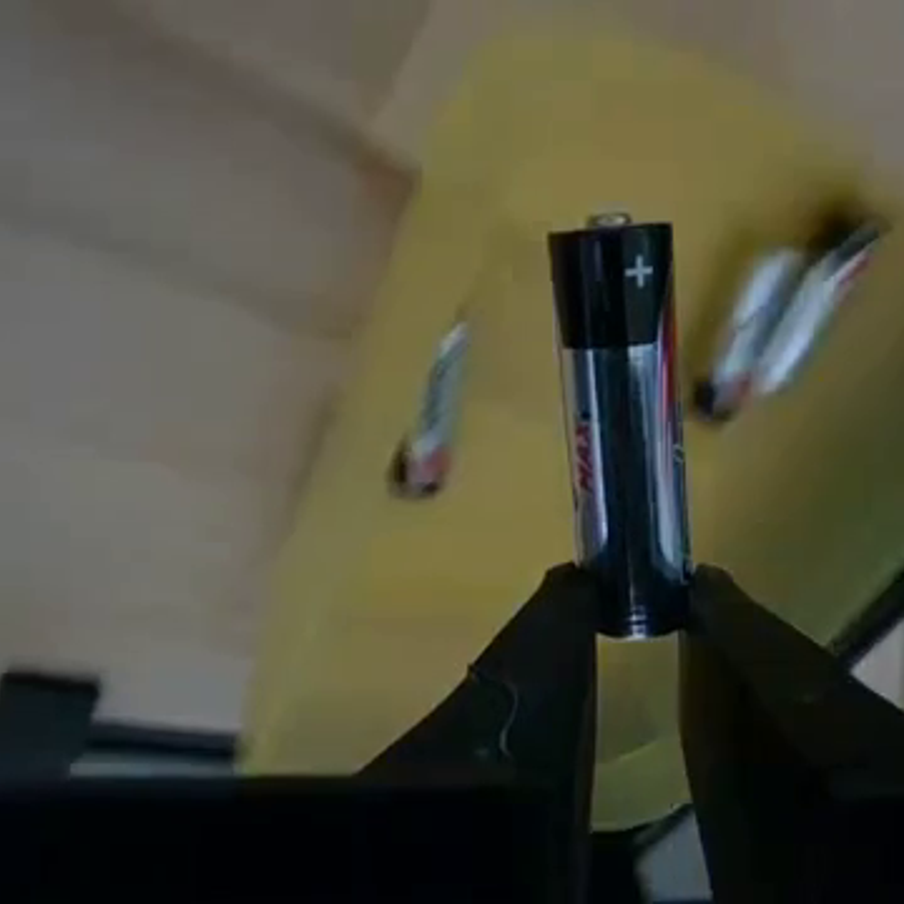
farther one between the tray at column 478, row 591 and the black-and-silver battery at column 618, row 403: the tray
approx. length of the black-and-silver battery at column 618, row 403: 48mm
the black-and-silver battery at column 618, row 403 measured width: 13mm
